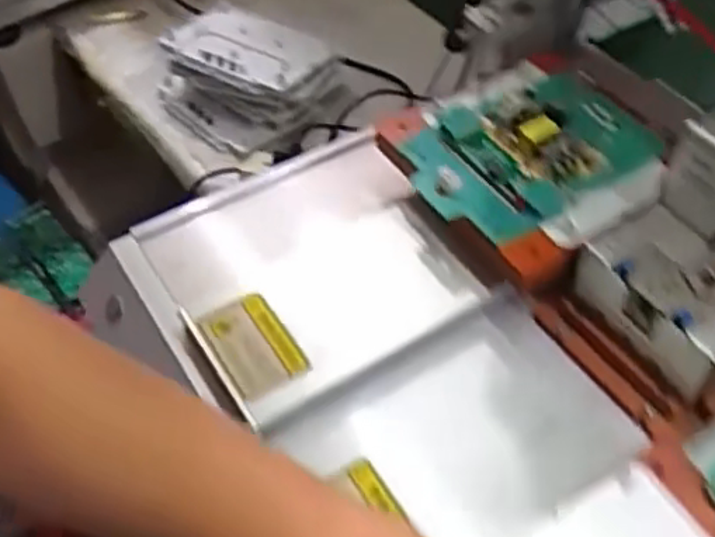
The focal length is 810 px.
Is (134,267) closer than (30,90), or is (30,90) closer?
(134,267)

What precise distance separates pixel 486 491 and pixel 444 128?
0.288 meters

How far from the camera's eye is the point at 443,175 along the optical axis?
620mm

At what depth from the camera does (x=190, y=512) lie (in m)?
0.366

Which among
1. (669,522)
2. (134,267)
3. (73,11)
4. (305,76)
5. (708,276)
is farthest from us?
(73,11)

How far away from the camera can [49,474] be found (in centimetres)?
36.8

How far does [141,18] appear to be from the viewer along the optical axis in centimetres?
122.1

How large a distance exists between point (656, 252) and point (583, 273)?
55 mm

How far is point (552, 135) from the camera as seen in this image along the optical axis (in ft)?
2.104

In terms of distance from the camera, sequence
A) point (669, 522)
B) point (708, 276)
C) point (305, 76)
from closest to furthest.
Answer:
point (669, 522), point (708, 276), point (305, 76)

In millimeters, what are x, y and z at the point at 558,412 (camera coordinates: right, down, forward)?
(145, 104, 574)

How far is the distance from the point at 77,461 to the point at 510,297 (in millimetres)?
357

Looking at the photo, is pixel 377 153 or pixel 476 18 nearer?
pixel 476 18

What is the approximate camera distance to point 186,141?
3.329 feet

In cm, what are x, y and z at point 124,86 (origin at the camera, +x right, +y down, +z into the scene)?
(-30.7, -24.1, 109.2)

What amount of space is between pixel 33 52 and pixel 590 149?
893mm

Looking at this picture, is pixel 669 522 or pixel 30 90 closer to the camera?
pixel 669 522

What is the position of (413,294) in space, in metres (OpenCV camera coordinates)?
(0.046, 0.021, 0.653)

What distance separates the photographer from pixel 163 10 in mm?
1191

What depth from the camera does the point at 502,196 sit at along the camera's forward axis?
0.626 metres

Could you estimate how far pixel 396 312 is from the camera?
0.665 metres

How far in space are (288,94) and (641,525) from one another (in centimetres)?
67.1

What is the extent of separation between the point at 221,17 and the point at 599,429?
0.731 metres
